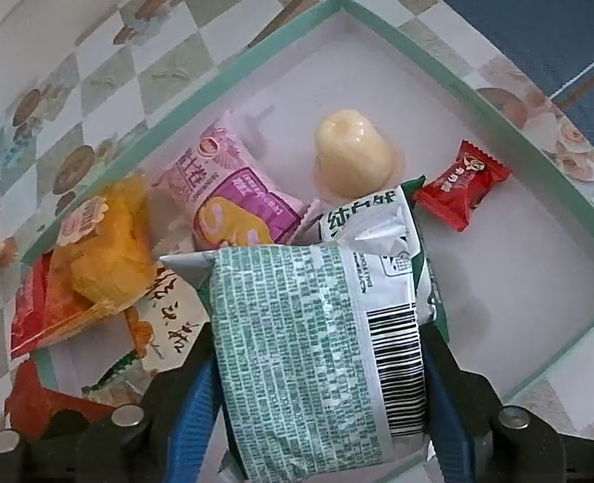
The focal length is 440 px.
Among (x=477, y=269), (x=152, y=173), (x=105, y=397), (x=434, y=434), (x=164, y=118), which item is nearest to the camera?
(x=434, y=434)

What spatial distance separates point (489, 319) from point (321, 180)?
0.357ft

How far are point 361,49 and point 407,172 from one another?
0.093 meters

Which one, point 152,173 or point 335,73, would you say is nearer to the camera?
point 335,73

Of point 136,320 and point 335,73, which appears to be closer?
point 136,320

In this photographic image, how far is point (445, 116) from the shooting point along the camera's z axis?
0.211m

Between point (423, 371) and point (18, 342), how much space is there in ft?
0.798

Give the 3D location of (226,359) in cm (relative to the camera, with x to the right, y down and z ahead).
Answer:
(-1.7, 2.8, 10.0)

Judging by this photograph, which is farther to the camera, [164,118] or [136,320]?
[164,118]

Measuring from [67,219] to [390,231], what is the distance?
17.6 centimetres

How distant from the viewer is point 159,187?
9.90 inches

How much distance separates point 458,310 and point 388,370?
9.6 centimetres

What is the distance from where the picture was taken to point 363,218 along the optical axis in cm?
18.5

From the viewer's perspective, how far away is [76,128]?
34.9 cm

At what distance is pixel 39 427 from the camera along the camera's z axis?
0.436ft

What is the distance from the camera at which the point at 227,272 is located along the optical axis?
0.104 metres

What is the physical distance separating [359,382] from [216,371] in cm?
3.5

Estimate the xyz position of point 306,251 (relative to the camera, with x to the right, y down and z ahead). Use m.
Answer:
(0.002, 0.002, 0.106)

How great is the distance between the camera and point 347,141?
190 mm

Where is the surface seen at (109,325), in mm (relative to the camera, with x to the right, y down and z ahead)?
(-120, 54, 256)

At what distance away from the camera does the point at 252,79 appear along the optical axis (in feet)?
0.859

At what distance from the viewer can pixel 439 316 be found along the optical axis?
0.537 feet

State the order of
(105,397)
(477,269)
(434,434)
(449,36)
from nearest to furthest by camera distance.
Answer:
(434,434)
(477,269)
(105,397)
(449,36)
